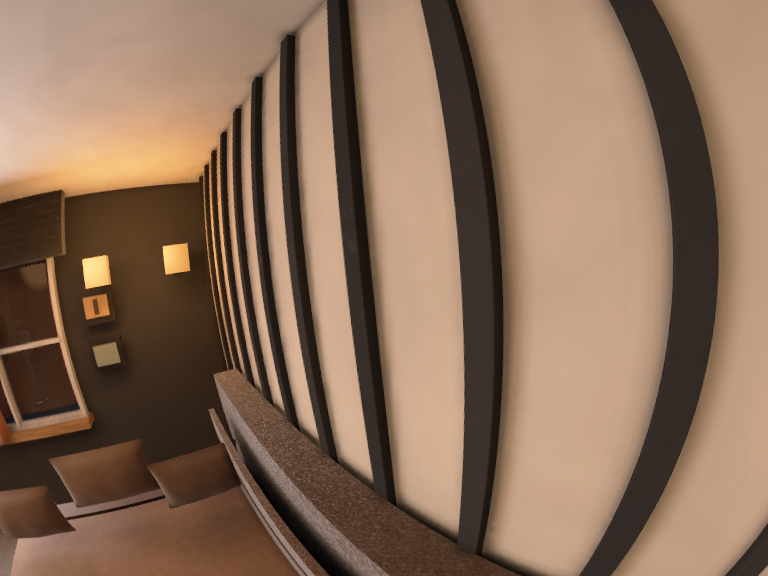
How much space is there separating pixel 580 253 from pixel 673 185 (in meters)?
0.14

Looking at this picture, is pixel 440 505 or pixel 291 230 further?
pixel 291 230

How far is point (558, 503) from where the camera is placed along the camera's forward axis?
0.33 metres

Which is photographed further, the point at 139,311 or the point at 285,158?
the point at 139,311

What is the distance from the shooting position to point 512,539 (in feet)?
1.31

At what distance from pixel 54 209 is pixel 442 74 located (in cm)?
238.0

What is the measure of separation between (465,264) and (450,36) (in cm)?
33.2

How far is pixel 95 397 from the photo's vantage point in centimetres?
146.8

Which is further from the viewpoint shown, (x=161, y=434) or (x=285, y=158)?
(x=161, y=434)

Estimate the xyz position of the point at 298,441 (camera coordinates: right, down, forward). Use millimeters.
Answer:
(-290, 521, 918)

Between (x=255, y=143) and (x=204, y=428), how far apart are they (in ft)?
7.63

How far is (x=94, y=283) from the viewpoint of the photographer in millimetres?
1321

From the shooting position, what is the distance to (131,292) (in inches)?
67.58

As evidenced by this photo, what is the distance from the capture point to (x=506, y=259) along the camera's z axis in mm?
372

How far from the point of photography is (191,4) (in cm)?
41.8

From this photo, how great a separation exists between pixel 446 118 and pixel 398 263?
0.25 metres

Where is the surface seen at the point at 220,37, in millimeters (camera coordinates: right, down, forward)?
(-486, -745, 596)

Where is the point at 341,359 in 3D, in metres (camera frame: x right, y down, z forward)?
(-0.103, 0.173, 0.720)

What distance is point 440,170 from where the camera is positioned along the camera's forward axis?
0.42m

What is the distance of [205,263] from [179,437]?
58.25 inches

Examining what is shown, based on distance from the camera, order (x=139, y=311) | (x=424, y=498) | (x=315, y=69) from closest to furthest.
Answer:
(x=424, y=498) → (x=315, y=69) → (x=139, y=311)

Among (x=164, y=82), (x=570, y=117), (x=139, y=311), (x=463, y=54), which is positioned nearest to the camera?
(x=570, y=117)

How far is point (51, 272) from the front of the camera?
1201mm
